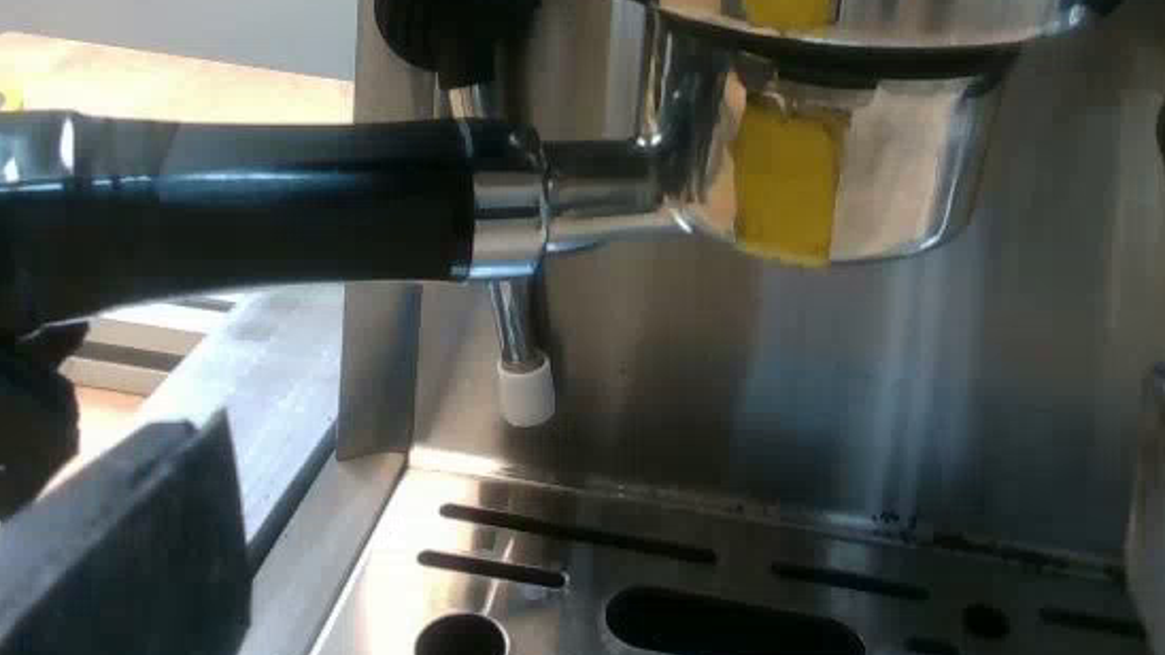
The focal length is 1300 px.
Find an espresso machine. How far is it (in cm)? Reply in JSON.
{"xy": [817, 211], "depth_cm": 20.4}
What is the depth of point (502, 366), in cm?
30.4
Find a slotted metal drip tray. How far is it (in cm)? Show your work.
Location: (490, 579)
Edge pixels: (353, 576), (1081, 576)
Size in pixels = 1081 - 353 = 728 px
True size: about 16.6 cm
Distance = focal length * true size / size in pixels = 1300 * 16.6 / 728 = 29.6 cm
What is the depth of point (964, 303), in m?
0.29
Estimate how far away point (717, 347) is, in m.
0.30
